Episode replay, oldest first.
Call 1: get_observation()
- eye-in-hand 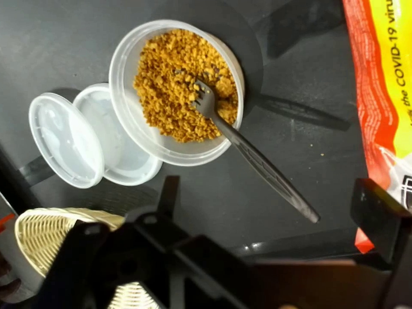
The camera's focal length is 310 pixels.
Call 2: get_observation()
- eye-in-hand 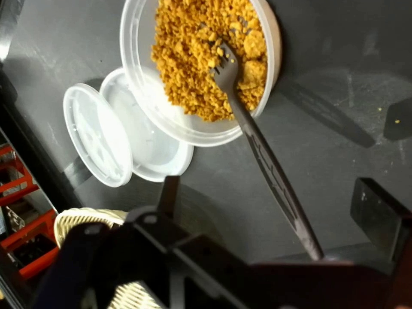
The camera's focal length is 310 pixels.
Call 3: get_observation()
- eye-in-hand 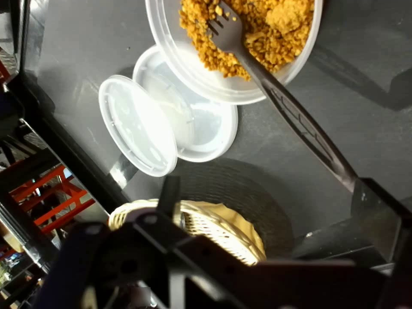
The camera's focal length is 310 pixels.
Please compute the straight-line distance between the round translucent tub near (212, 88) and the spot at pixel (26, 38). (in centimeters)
30.8

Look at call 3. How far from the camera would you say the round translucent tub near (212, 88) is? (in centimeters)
23.3

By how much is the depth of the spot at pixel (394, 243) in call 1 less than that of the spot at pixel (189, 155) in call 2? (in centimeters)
16.6

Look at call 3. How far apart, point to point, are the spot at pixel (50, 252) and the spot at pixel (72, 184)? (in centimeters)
191.8

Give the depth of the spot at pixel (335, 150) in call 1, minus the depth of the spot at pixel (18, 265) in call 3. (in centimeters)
-288.1

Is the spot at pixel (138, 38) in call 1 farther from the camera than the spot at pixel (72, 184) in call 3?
no

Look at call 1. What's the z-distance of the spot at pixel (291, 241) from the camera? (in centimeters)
31.9

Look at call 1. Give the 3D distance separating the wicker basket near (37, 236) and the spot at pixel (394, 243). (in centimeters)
45.8

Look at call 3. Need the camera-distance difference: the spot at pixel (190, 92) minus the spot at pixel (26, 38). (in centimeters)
-11.6

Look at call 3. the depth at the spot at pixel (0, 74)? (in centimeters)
196.5

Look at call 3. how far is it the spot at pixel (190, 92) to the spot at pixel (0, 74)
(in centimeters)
214.0

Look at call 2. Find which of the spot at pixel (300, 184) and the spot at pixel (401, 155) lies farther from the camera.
spot at pixel (300, 184)

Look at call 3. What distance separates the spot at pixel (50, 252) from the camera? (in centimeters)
48.1

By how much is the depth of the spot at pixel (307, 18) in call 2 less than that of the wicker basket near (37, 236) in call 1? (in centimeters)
25.8

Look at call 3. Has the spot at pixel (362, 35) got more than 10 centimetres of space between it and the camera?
yes

